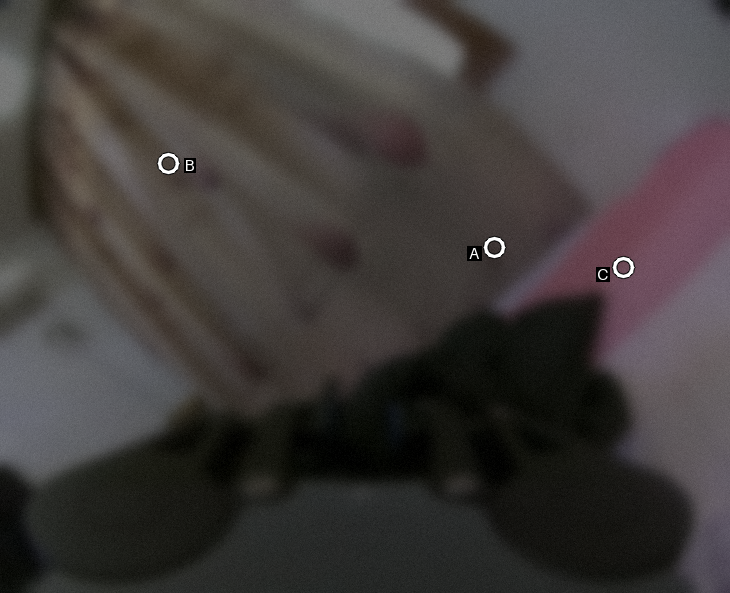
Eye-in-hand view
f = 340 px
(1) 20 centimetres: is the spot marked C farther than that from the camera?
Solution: Yes.
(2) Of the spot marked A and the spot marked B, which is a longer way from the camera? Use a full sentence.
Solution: Of the two, the spot marked A and the spot marked B, the farther is the spot marked B.
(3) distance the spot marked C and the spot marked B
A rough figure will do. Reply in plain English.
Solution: Straight-line distance, the spot marked C to the spot marked B: 110 centimetres.
